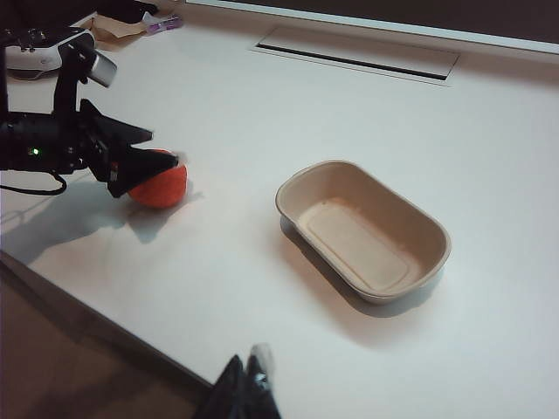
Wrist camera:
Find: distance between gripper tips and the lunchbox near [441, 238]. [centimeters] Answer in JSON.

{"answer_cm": 33.1}

